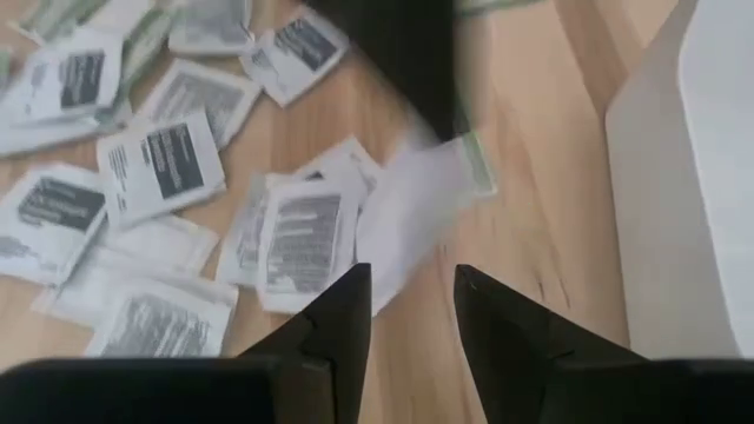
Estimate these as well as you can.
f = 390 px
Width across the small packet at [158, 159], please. That'd be about 0.055 metres.
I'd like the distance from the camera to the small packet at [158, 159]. Roughly 0.188 metres.
